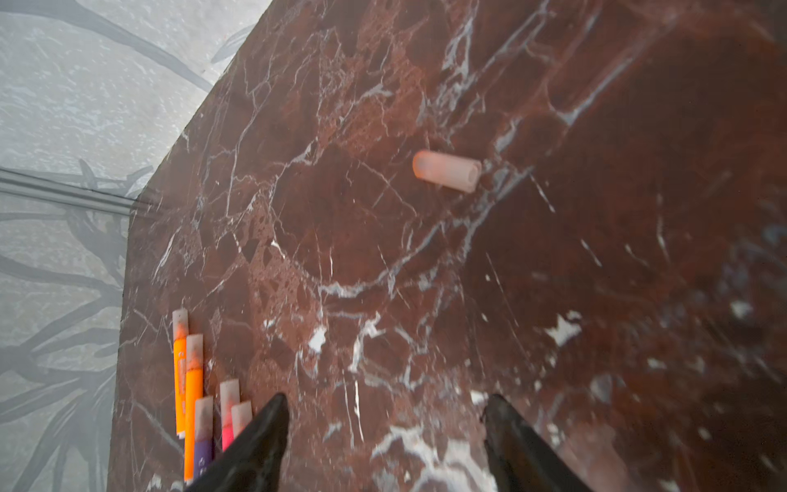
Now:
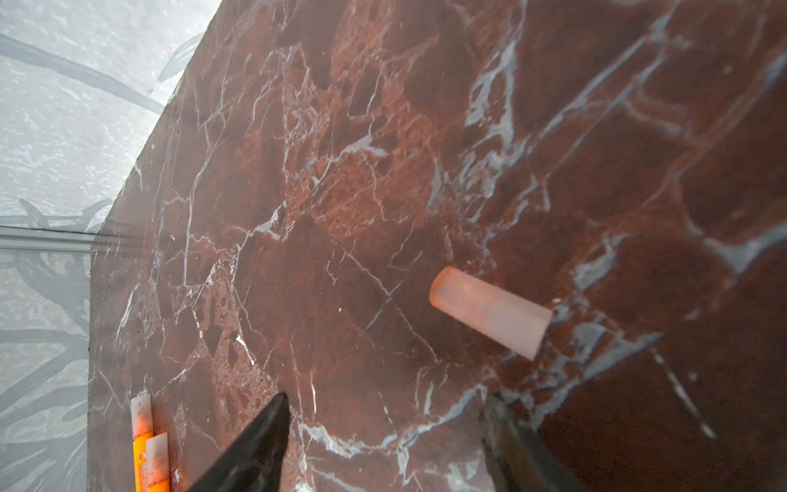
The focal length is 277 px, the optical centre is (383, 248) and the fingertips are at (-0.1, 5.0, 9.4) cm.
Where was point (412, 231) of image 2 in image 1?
[405, 139]
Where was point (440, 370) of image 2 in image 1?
[417, 220]
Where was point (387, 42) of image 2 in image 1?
[396, 22]
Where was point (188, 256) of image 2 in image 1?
[231, 194]
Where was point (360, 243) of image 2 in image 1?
[371, 154]
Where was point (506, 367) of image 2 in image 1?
[456, 206]
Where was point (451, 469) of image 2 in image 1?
[421, 277]
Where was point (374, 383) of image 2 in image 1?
[375, 241]
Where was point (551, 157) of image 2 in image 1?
[488, 81]
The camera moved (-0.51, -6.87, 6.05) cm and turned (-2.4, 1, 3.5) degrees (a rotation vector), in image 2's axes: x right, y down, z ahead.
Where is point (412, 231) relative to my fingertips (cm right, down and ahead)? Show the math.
Same point in image 1: (405, 139)
Lens distortion: small, but non-square pixels can throw off triangulation
Depth by eye ≈ 12.0 cm
Right of the camera = (x - centre x) × depth / focal length = (412 - 383) × 12.0 / 277 = 1.3 cm
Down from the camera = (y - centre y) × depth / focal length = (231 - 248) × 12.0 / 277 = -0.7 cm
Offset = (right, down, depth) - fingertips = (1.3, -0.7, 12.0) - (-0.1, 5.0, 9.4) = (1.4, -5.7, 2.6) cm
Between the fingers? no
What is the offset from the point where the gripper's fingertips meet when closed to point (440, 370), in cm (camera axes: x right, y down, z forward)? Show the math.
Same point in image 1: (417, 220)
Lens distortion: small
Without the rotation = (417, 220) rotated by (2.4, -1, -3.5) degrees = (410, 206)
Shift in y = 206 - 370 = -164 px
Pixels from centre = 206 - 248 = -42 px
Depth = (focal length × move down - pixels from centre × move ahead) / shift = (277 × (-6.87) - (-42) × 6.05) / (-164) = (-1902.99 - (-254.1)) / (-164) = -1648.89 / (-164) = 10.1 cm
Right of the camera ≈ 2.1 cm
Down from the camera ≈ 4.2 cm
Offset = (right, down, depth) - fingertips = (2.1, 4.2, 10.1) - (-0.1, 5.0, 9.4) = (2.2, -0.8, 0.7) cm
Between the fingers? maybe
